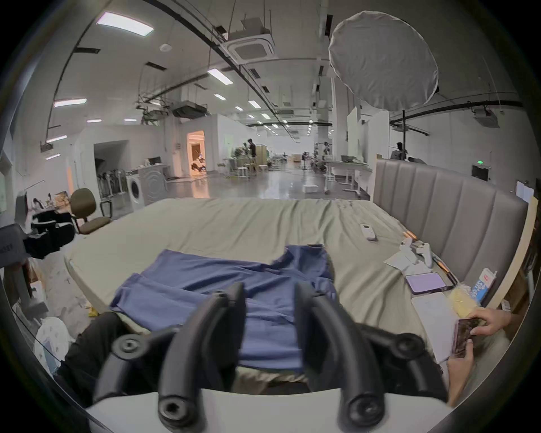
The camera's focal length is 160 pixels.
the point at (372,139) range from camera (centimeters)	271.3
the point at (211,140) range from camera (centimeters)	647.1
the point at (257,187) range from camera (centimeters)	418.2
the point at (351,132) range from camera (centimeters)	360.0
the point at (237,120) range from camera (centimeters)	707.1
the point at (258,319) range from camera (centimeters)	28.8
